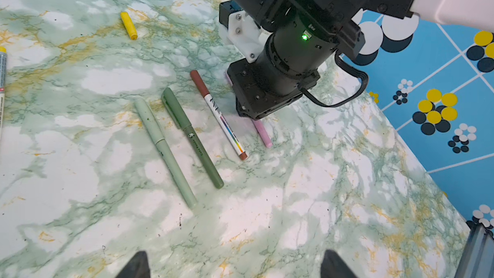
Q1. To tow the pale green pen at <164, 152> further from the centre of the photo, which side of it should the rope be tied to, right or left?
A1. Left.

Q2. From the camera's view, does the dark green pen at <192, 136> add to the count of things on the gripper's right side?
A2. No.

Q3. Suppose a check flags an error unless the yellow cap at <128, 26> sits left of the gripper from the camera's view. Would the check pass?
A3. Yes.

